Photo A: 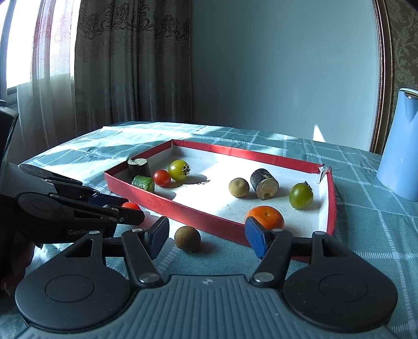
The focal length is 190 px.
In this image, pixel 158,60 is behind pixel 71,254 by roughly 105.1 cm.
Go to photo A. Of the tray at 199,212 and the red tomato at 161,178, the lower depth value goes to the tray.
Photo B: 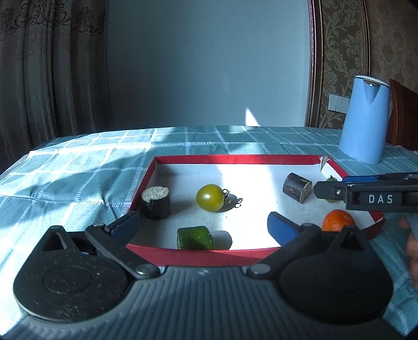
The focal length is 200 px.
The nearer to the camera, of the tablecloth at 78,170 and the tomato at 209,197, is the tomato.
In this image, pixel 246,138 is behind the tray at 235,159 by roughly 19.1 cm.
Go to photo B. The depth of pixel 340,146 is 46.6 cm.
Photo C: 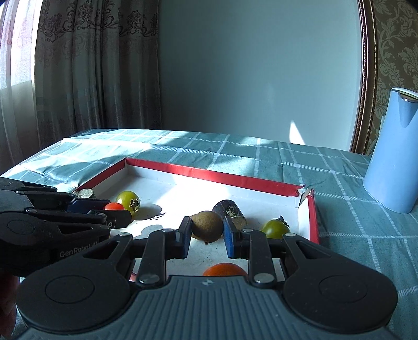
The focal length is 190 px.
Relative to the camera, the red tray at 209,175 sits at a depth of 30.0 cm.
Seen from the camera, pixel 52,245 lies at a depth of 7.2 cm.
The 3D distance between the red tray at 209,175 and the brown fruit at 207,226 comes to 17.0 cm.
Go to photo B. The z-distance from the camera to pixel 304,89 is 89.7 cm.
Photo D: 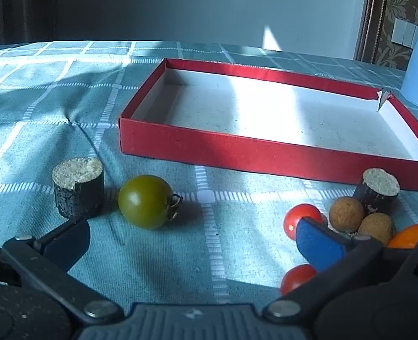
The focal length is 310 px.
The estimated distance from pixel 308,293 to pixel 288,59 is 59.3 cm.
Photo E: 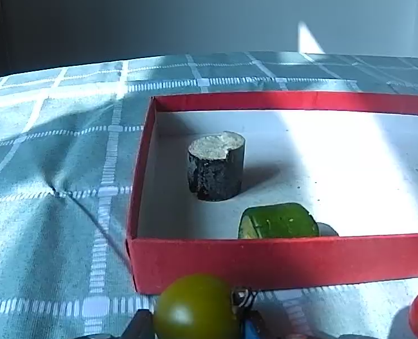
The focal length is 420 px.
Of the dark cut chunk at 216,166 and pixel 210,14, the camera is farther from pixel 210,14.
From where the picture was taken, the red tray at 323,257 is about 17.6 cm away.
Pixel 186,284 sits 14.1 cm from the camera.
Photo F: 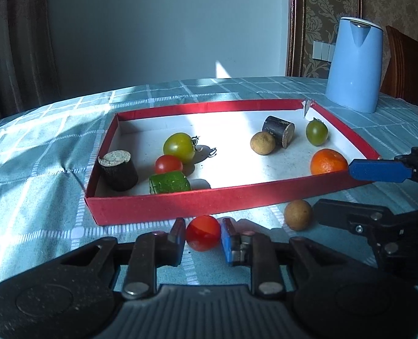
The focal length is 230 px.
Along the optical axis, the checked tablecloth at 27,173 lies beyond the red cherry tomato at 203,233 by 9.8 cm.
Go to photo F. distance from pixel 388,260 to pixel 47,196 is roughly 29.2 cm
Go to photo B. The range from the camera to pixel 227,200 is 26.3 cm.
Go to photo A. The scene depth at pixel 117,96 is 90.4 cm.
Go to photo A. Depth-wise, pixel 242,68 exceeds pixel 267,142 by 55.4 cm.
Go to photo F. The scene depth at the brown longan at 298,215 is 17.1 cm.
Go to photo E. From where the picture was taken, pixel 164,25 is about 110.4 cm away.
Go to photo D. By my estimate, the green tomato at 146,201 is 18.2 cm from the camera.
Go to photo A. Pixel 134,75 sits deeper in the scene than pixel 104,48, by 20.0 cm.
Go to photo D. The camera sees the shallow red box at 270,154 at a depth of 24.4 cm.
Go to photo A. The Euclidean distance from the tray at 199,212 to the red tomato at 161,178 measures 11.6 cm.
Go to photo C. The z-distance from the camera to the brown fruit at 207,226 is 13.3 cm.
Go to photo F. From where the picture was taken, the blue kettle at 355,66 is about 41.4 cm away.
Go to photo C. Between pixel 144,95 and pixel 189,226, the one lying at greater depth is pixel 144,95.
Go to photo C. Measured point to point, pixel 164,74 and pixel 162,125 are 36.7 cm apart.
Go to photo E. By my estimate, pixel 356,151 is 31.3 cm from the camera.
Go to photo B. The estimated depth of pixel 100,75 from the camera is 102.5 cm.
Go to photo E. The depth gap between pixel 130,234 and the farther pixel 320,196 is 8.4 cm.
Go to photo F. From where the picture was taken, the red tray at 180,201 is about 17.5 cm away.
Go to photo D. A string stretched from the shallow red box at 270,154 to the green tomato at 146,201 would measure 11.0 cm.
